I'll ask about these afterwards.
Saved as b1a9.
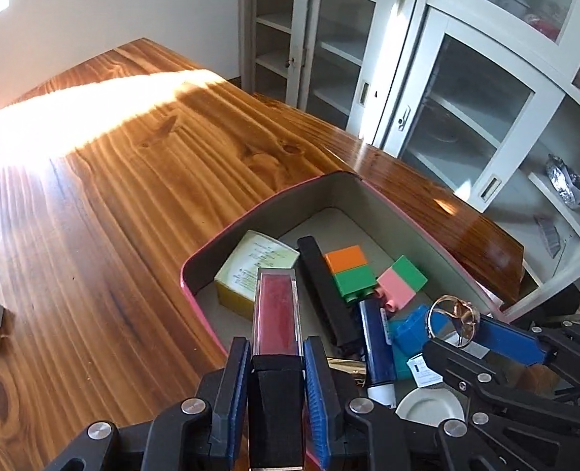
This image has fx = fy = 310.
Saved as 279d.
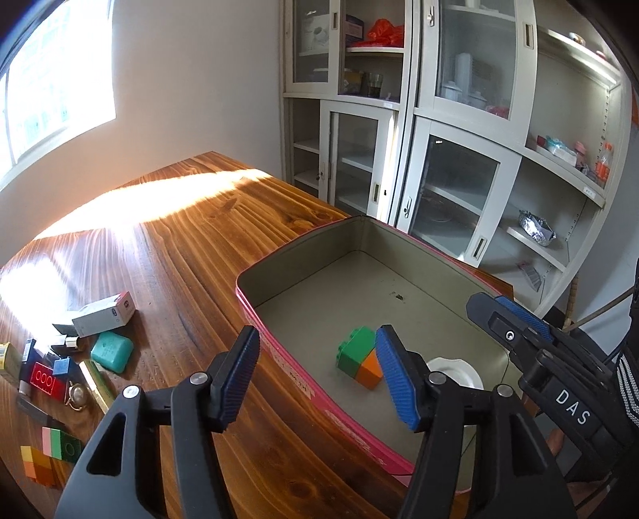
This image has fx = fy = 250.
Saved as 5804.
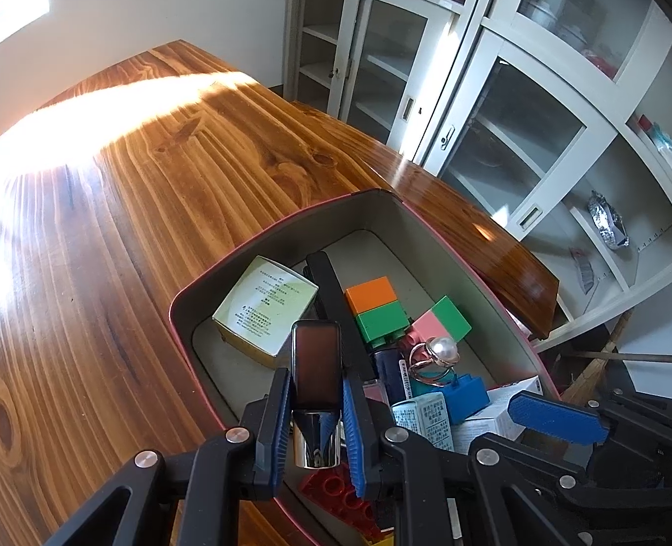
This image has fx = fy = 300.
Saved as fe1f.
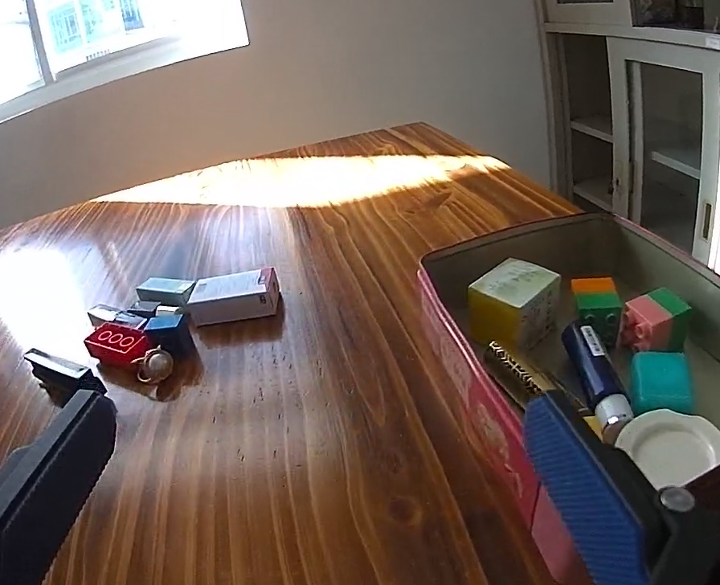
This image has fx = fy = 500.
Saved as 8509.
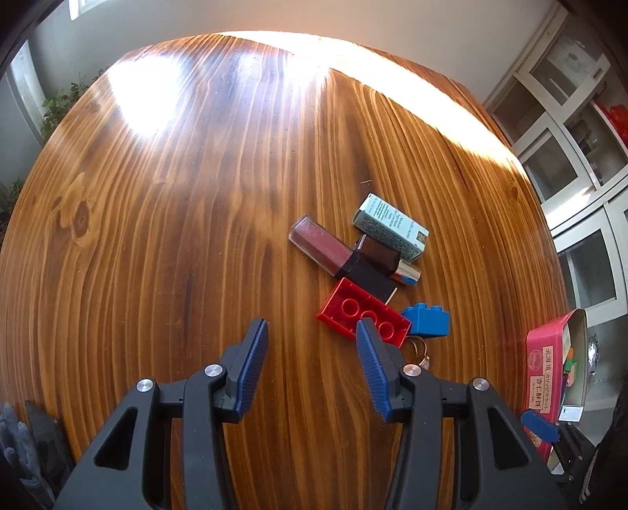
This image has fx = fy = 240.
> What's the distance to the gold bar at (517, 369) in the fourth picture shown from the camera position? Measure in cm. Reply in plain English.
Looks like 27.8 centimetres.
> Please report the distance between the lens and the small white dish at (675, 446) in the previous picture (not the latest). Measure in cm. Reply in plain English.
About 20.5 centimetres.
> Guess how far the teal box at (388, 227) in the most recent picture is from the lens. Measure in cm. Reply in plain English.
Roughly 18.6 centimetres from the viewpoint.
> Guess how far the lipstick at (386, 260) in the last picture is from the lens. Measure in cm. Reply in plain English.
18.1 centimetres or so.
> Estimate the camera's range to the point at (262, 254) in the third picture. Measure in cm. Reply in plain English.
18.9 centimetres.
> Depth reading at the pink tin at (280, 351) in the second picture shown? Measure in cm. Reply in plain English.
The depth is 15.3 centimetres.
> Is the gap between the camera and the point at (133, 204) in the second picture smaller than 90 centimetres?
Yes.
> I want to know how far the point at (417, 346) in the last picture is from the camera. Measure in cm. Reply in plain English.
Depth: 18.1 centimetres.
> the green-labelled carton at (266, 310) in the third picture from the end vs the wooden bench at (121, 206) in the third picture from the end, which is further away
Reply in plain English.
The wooden bench is more distant.
